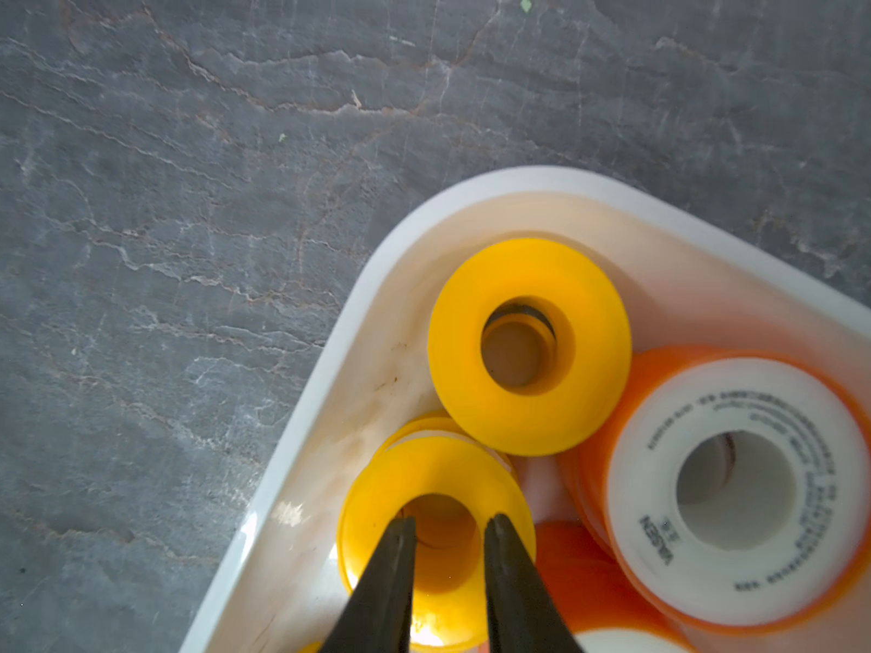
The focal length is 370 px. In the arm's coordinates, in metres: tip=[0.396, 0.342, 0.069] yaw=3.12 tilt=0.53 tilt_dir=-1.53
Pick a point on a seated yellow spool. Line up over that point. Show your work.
Seated yellow spool: pixel (367, 531)
Going straight down, the gripper lands at: (452, 514)
Gap right in the picture ≈ -0.025 m
Gap up in the picture ≈ -0.005 m
Picture right, in the arm's axes = (cos(yaw), sin(yaw)) = (cos(3.12), sin(3.12)) = (-1.000, 0.022)
Picture up, in the arm's axes = (-sin(yaw), cos(yaw)) = (-0.022, -1.000)
Move = gap right × picture right + gap up × picture up = -0.025 × (-1.000, 0.022) + (-0.005) × (-0.022, -1.000) = (0.025, 0.004) m
New position = tip + move = (0.396, 0.342) + (0.025, 0.004) = (0.421, 0.346) m
Length of the move = √(0.025² + 0.004²) = 0.025 m
Already lined up (within 0.02 m)? 0.025 ≥ 0.02, so no
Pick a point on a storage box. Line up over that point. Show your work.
Storage box: pixel (333, 362)
Going straight down, the gripper lands at: (452, 514)
Gap right in the picture ≈ -0.028 m
Gap up in the picture ≈ 0.041 m
Picture right, in the arm's axes = (cos(yaw), sin(yaw)) = (cos(3.12), sin(3.12)) = (-1.000, 0.022)
Picture up, in the arm's axes = (-sin(yaw), cos(yaw)) = (-0.022, -1.000)
Move = gap right × picture right + gap up × picture up = -0.028 × (-1.000, 0.022) + 0.041 × (-0.022, -1.000) = (0.027, -0.042) m
New position = tip + move = (0.396, 0.342) + (0.027, -0.042) = (0.423, 0.300) m
Length of the move = √(0.027² + (-0.042)²) = 0.050 m
Already lined up (within 0.02 m)? 0.050 ≥ 0.02, so no
